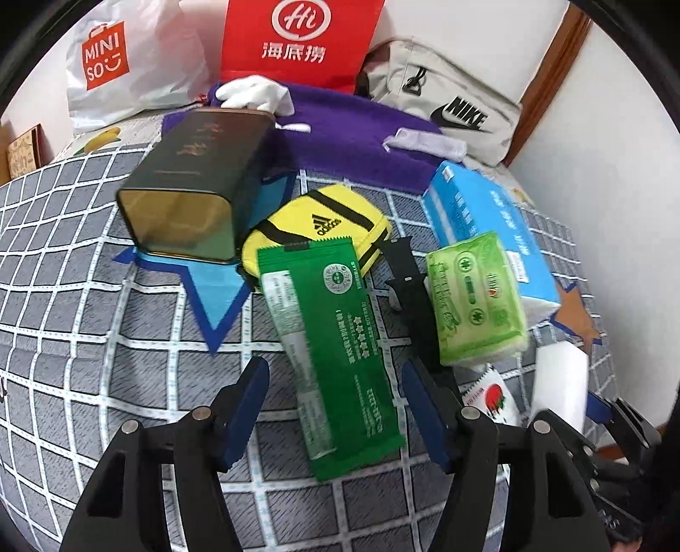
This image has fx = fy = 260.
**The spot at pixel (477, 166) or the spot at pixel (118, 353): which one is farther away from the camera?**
the spot at pixel (477, 166)

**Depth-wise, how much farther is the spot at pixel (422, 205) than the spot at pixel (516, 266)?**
roughly 0.101 m

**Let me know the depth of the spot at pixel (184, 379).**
roughly 0.119 m

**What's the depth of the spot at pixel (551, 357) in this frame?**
roughly 0.138 m

